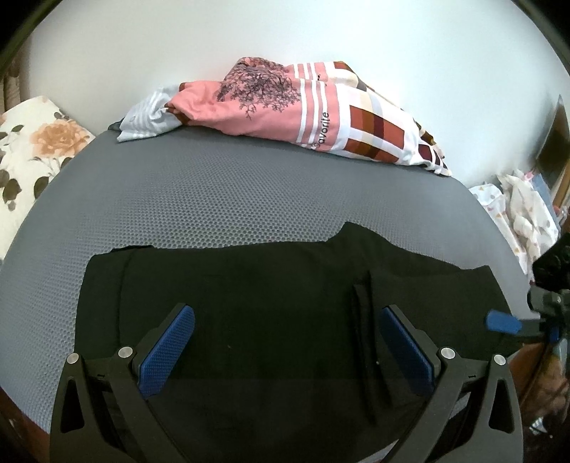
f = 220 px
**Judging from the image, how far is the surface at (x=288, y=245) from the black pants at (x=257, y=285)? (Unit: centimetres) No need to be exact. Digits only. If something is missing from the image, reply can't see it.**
6

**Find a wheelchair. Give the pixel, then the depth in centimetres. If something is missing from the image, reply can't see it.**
can't see it

